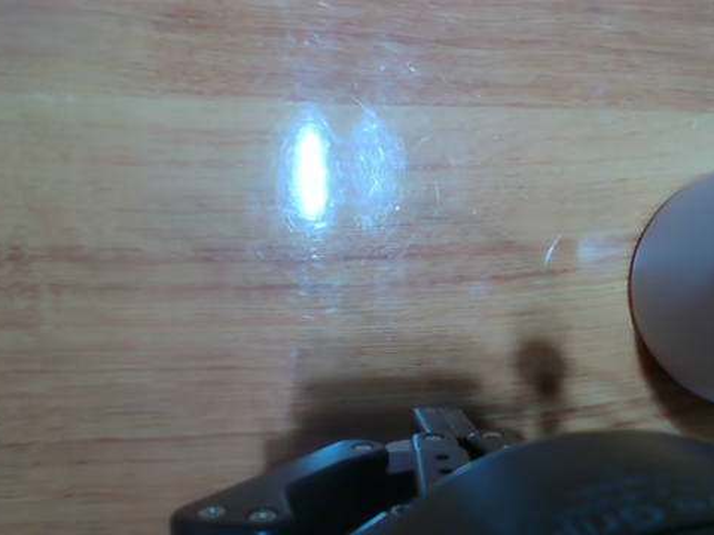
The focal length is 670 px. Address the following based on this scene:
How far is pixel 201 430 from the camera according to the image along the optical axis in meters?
0.363

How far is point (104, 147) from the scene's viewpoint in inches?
14.24

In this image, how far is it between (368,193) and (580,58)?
0.136m

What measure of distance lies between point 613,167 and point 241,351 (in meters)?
0.226

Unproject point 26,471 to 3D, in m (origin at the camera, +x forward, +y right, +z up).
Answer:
(0.360, -0.180, -0.112)

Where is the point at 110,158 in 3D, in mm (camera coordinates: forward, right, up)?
(362, -134, 60)

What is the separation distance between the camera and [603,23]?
1.224 feet

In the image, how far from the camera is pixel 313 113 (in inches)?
14.44

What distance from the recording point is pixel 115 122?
14.25 inches

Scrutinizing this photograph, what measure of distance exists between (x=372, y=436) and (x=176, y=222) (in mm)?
159

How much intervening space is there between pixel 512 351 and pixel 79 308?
237 millimetres

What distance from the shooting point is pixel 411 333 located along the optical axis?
0.370m

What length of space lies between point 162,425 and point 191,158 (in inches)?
5.79

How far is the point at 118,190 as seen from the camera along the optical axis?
36.2cm

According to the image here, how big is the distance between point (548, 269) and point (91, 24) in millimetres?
282

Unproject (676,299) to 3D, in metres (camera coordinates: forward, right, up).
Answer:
(0.328, 0.151, -0.015)

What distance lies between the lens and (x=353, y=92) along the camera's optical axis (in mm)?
368

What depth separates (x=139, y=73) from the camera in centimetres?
36.2
